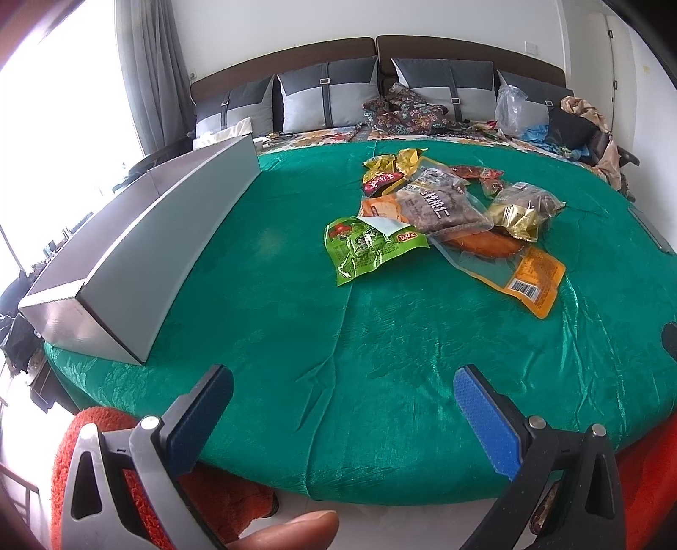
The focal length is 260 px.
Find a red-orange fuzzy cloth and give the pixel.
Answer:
(107, 419)

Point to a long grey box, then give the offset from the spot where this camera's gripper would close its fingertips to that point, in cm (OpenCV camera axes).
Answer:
(140, 254), offset (-19.3, -7.0, 6.2)

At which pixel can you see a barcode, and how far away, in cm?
(524, 288), 19.3 cm

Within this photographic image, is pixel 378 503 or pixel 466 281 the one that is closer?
pixel 378 503

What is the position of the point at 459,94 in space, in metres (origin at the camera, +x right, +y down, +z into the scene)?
(0.619, -1.041, 0.982)

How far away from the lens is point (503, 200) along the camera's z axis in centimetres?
24.3

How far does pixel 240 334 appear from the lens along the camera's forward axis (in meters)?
0.208

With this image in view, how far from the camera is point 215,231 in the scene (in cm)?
34.3

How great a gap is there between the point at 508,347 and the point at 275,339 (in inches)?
7.21

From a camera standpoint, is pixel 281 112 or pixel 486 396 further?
pixel 281 112

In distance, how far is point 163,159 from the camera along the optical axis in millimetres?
1271

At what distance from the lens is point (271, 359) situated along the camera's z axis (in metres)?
0.188

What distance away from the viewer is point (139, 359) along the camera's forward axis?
0.609 ft

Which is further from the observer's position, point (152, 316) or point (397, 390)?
point (152, 316)

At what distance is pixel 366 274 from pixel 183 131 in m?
2.046

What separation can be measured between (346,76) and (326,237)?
134.2 centimetres

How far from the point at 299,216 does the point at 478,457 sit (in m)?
0.330

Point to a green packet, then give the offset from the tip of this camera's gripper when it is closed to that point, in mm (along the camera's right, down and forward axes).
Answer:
[367,248], offset (23, -74, 103)

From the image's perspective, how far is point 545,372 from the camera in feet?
0.473

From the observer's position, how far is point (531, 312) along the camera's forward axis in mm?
183

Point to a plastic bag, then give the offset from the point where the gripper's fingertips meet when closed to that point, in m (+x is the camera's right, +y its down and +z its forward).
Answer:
[511,110], offset (0.903, -0.996, 0.781)

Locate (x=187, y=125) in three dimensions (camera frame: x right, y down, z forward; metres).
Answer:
(-1.150, -1.226, 1.387)

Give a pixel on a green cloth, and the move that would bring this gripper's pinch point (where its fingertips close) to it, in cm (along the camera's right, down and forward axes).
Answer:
[296,330], offset (-3.6, -0.3, 7.4)
